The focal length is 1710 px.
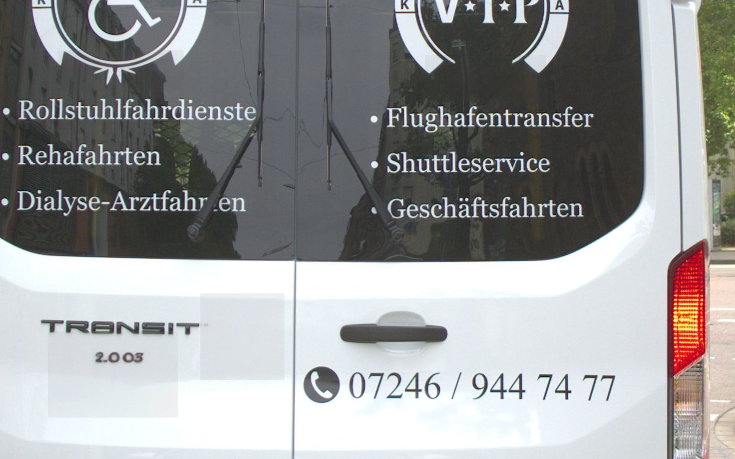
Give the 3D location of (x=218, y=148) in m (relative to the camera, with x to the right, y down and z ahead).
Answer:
(-0.33, -0.18, 3.86)

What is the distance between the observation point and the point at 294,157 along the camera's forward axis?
12.4 ft

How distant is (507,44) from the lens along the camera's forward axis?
151 inches

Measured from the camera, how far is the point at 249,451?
12.2ft

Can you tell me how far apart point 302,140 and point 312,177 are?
0.11 meters

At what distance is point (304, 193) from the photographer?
3.76 metres

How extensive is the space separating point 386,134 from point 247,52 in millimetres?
438

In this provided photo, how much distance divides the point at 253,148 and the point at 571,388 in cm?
89

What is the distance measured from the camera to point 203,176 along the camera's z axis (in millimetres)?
3777

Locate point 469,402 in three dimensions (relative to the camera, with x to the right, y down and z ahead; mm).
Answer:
(223, 375, 3730)

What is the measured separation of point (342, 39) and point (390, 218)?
410 mm

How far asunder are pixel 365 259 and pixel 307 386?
306 millimetres

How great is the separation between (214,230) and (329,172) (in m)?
0.28

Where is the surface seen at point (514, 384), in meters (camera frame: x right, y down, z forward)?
(0.32, 0.34, 3.77)

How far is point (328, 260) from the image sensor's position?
12.7 ft

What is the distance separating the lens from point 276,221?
377 cm

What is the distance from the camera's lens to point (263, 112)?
3.75m

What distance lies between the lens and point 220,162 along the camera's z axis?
12.7 feet
